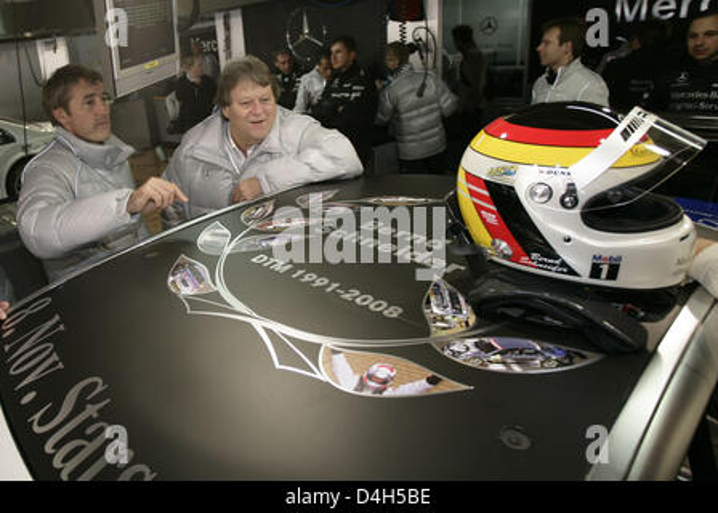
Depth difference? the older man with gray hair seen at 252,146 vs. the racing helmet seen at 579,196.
897 millimetres.
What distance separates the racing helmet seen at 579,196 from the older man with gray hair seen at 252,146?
1137 millimetres.
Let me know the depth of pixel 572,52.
2596 millimetres.
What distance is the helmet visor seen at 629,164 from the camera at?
1155 millimetres.
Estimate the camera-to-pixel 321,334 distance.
1181 millimetres.
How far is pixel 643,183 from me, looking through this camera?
1186 millimetres.
